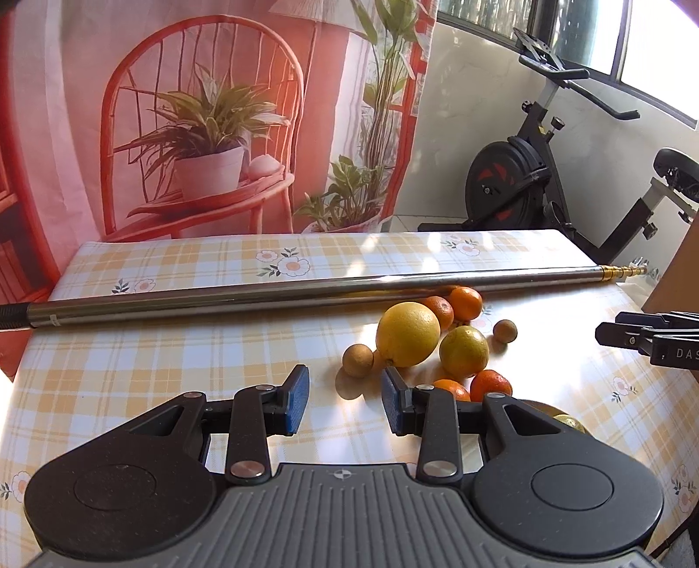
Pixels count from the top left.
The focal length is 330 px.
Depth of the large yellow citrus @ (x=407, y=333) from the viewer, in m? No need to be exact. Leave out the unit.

0.26

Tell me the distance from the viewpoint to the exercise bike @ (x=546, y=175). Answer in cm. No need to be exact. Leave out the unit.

96

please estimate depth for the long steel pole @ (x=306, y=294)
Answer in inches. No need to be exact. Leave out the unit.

12

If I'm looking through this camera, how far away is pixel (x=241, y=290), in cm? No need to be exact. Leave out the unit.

30

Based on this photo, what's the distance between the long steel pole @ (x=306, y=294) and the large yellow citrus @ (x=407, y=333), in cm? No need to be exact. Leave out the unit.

11

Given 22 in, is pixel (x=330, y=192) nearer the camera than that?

no

